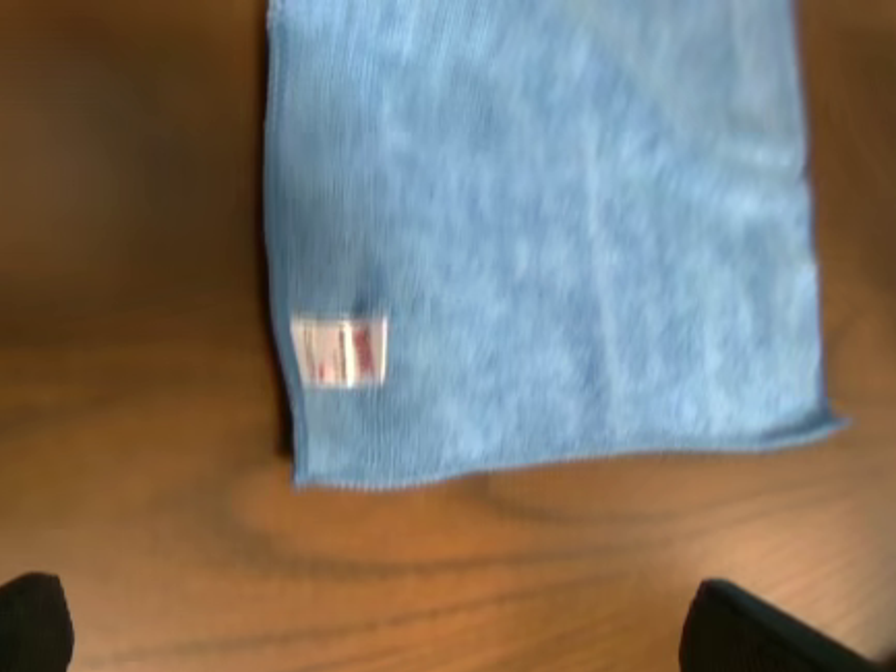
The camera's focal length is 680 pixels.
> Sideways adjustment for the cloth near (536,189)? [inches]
2.6in to the right
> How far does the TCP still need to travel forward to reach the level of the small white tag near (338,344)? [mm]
about 129mm
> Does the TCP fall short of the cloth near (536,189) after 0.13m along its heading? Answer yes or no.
yes
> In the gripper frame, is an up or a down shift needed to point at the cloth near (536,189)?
up
